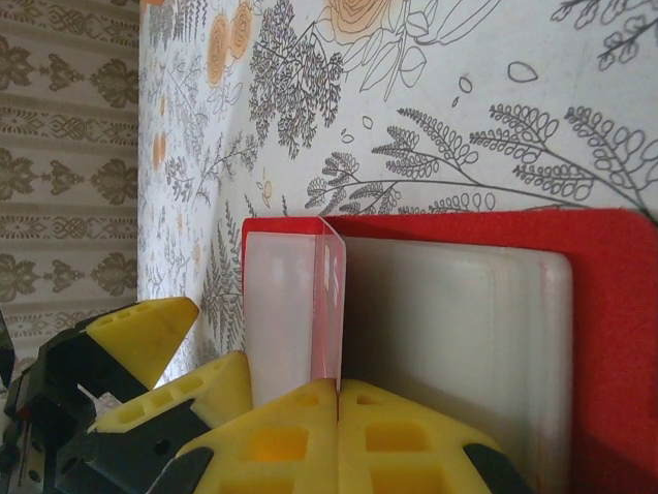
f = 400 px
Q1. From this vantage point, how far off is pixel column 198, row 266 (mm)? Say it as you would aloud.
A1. two hundred seventy-nine millimetres

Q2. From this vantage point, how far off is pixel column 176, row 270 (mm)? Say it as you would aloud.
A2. three hundred forty-three millimetres

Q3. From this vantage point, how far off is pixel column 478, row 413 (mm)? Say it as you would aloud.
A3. seventy-two millimetres

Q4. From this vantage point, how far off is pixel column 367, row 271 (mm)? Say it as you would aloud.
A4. one hundred one millimetres

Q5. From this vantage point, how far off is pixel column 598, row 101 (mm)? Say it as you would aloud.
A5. sixty-four millimetres

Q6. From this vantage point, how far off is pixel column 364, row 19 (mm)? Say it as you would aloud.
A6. one hundred sixteen millimetres

